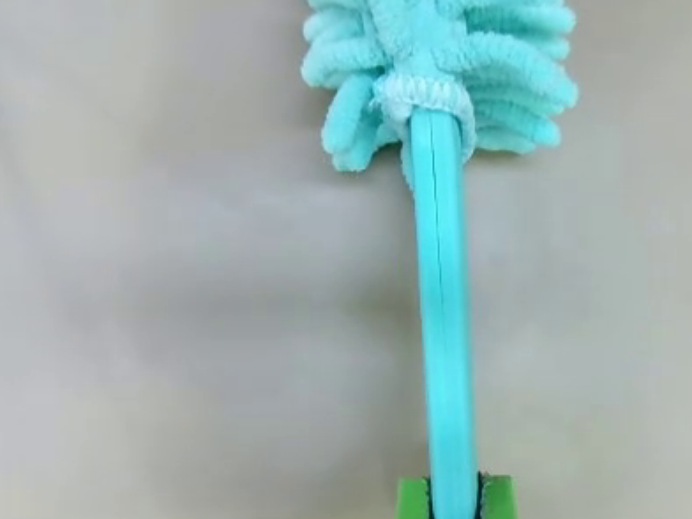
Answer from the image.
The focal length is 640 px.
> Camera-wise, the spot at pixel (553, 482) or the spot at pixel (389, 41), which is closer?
The spot at pixel (389, 41).
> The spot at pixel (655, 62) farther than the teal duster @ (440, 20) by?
6.2 centimetres.
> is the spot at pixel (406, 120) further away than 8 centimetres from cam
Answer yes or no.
Yes.
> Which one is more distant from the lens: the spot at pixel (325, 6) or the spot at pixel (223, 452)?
The spot at pixel (223, 452).
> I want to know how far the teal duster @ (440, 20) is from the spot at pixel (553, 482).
14.0 centimetres.
